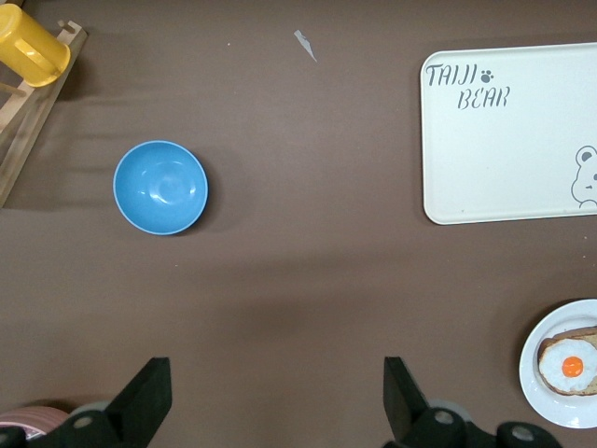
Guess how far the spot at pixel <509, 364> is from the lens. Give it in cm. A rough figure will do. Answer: 61 centimeters.
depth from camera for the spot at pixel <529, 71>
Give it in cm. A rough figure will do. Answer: Its depth is about 55 centimeters.
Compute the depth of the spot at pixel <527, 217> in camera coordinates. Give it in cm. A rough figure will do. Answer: Roughly 58 centimeters from the viewpoint.
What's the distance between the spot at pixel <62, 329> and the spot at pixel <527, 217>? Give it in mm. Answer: That's roughly 780 millimeters.
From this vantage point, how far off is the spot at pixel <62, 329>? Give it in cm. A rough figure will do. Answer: Estimated at 59 centimeters.
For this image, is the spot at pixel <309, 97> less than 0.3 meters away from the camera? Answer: no
